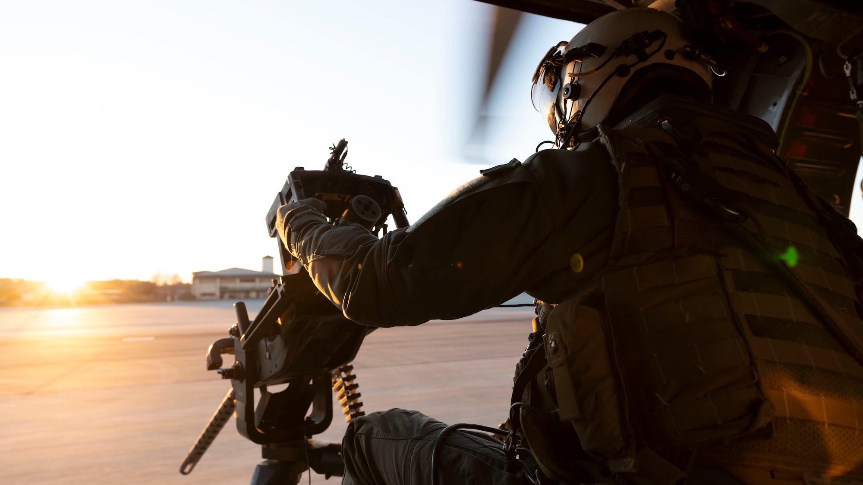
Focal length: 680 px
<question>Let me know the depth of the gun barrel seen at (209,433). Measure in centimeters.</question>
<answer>194.6</answer>
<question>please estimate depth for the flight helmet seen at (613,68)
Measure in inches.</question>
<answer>50.4</answer>
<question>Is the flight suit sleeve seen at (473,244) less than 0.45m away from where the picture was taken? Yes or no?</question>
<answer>no</answer>
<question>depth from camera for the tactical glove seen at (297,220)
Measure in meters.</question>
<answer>1.271</answer>
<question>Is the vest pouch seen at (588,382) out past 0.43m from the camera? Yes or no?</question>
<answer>yes</answer>
